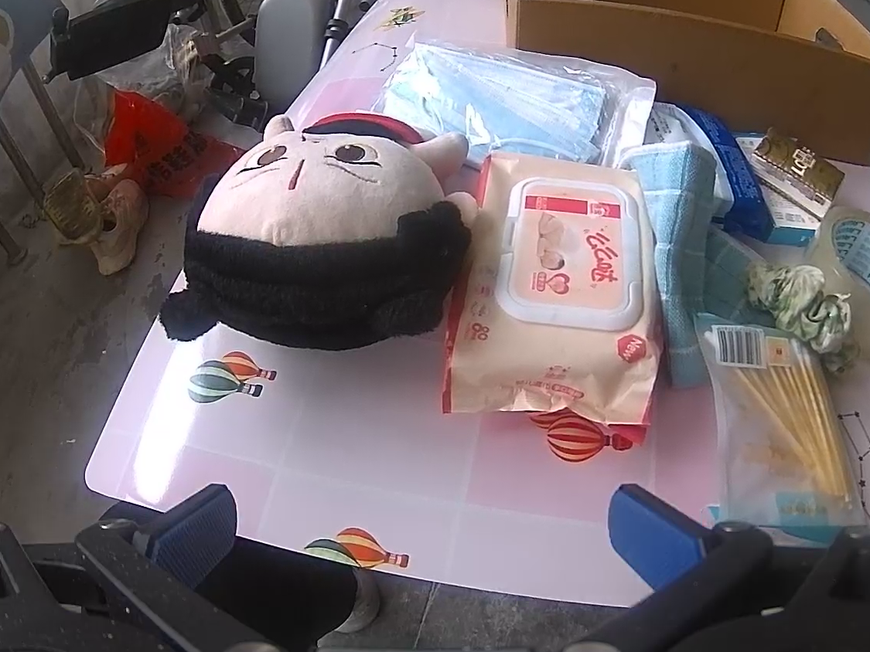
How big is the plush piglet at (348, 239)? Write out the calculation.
Actual span ≈ 13.1 cm
Opposite edges: (187, 223), (466, 252)
Span in the image = √((466 - 187)² + (252 - 223)²) = 281 px
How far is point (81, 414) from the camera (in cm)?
88.7
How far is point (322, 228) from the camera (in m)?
0.23
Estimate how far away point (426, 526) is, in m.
0.27
